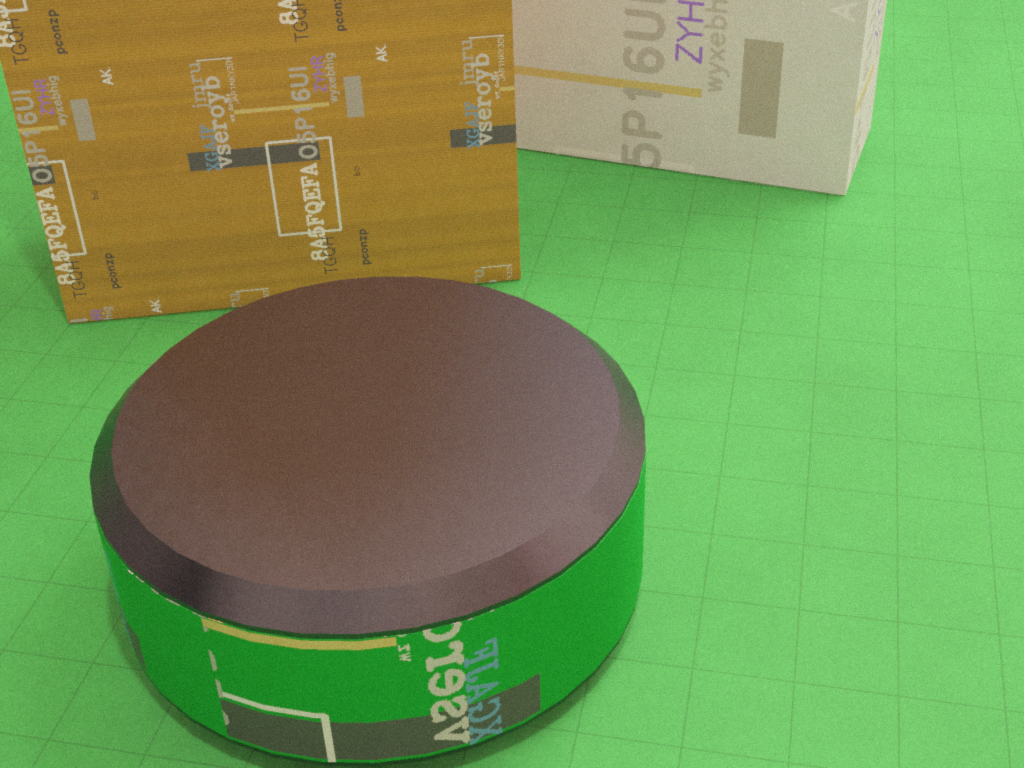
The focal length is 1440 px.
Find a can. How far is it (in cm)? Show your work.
Pixel: (374, 518)
Edges: (105, 553), (644, 488)
Size in pixels = √((644 - 105)² + (553 - 488)²) = 543 px
Physical size ≈ 7.8 cm
Distance = focal length × physical size / size in pixels = 1440 × 7.8 / 543 = 20.7 cm
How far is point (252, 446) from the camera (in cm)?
21.4
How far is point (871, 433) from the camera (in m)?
0.268
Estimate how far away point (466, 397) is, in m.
0.222
